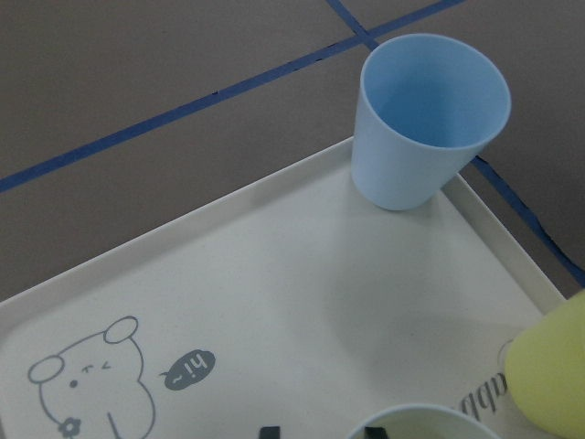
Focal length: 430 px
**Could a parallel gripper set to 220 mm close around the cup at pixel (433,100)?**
Yep

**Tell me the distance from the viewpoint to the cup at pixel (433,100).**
254 mm

